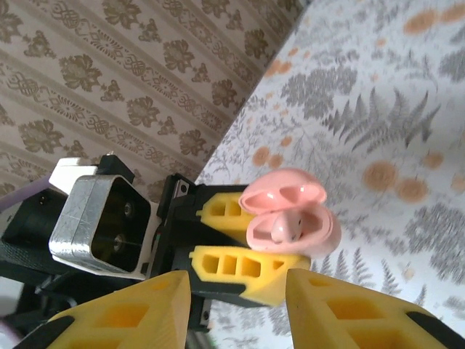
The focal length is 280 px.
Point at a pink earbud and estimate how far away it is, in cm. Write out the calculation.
Location: (286, 229)
Edges: (286, 210), (286, 241)
Apparent size = 241 - 210 = 31 px
Actual size ≈ 1.6 cm
Distance from the camera = focal length * actual size / apparent size = 280 * 1.6 / 31 = 14.5 cm
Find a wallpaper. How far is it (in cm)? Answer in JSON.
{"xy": [144, 80], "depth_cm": 58.7}
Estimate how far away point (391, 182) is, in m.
0.331
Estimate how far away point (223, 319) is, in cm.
41.9
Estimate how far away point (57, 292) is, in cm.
22.3
